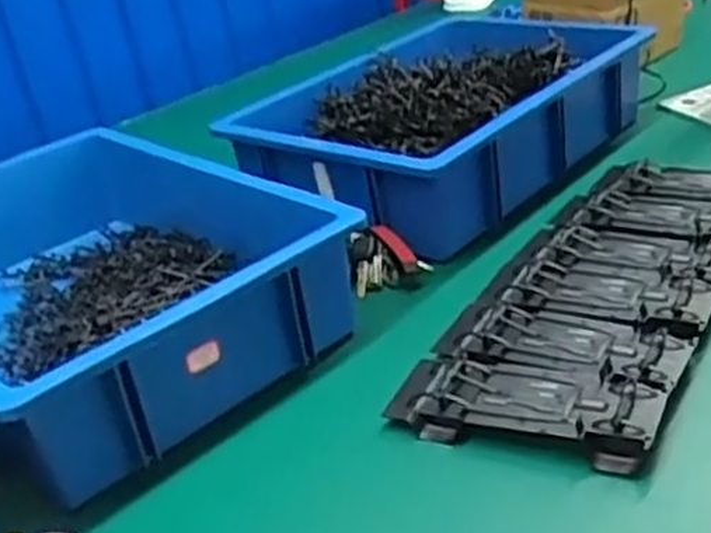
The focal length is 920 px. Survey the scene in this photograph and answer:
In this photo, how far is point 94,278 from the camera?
2.773 ft

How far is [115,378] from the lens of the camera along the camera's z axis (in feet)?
2.035

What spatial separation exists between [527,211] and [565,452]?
37.9 centimetres

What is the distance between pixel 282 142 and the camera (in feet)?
2.950

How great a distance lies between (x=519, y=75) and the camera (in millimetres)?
1053

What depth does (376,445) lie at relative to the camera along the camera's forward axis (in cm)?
65.8

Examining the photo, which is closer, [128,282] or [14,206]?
[128,282]

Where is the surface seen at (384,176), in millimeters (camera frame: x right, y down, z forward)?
(27, -82, 832)

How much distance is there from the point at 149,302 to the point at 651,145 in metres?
0.571

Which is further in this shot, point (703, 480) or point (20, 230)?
point (20, 230)

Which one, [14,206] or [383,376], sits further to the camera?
[14,206]

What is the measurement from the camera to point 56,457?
2.055ft

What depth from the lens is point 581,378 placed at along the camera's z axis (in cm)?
64.5

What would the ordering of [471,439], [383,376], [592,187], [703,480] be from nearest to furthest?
[703,480], [471,439], [383,376], [592,187]

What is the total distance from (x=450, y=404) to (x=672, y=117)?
605 millimetres

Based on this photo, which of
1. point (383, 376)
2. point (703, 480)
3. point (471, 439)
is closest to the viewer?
point (703, 480)

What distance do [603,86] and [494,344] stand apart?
1.457 feet

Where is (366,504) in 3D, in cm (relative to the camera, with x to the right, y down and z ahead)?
(0.8, 16.0, 62.1)

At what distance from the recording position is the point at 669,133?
3.378 ft

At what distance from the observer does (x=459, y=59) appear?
1066 mm

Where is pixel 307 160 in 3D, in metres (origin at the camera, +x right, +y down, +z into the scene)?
(-0.045, -0.102, 0.891)

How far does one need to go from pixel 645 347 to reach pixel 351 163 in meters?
0.321

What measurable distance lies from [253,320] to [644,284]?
0.317 m
